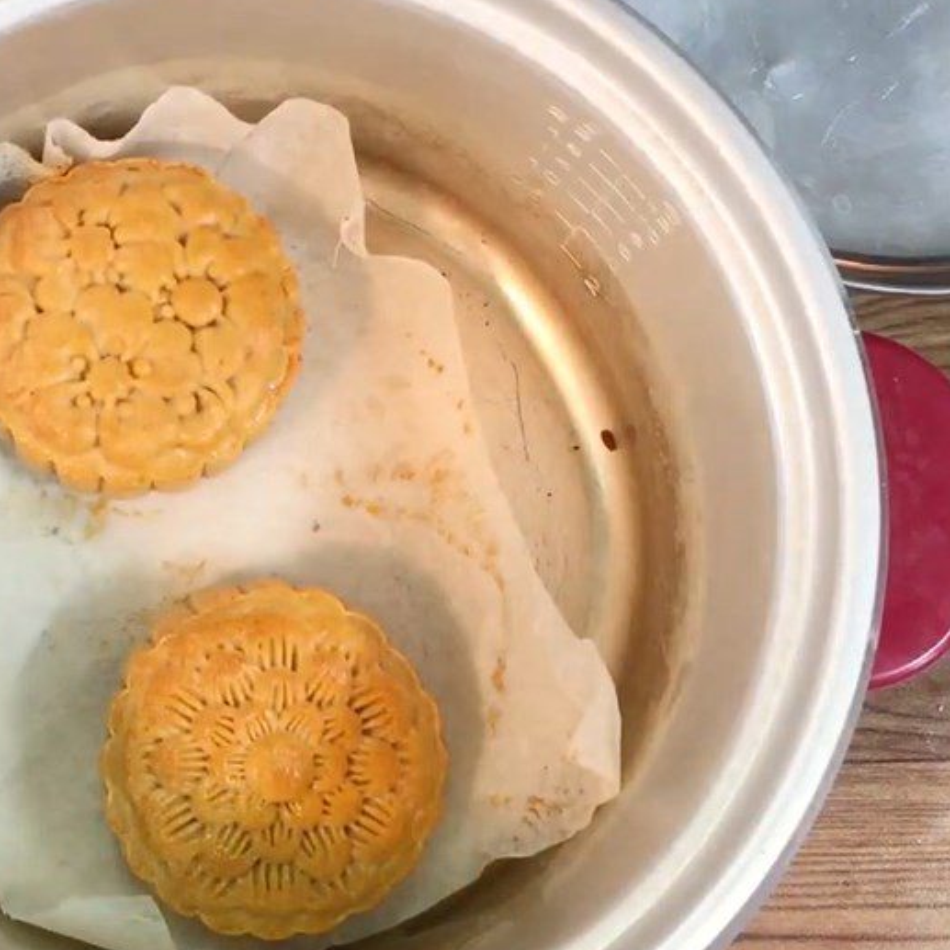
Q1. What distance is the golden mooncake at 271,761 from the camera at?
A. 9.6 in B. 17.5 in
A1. B. 17.5 in

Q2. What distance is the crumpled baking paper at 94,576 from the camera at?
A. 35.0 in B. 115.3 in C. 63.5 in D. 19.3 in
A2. D. 19.3 in

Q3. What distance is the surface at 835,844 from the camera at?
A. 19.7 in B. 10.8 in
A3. A. 19.7 in

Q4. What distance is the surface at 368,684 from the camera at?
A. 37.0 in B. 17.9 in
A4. B. 17.9 in

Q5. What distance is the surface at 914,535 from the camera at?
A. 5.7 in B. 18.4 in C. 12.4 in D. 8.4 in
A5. B. 18.4 in

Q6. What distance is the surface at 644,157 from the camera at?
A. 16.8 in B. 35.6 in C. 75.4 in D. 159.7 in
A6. A. 16.8 in

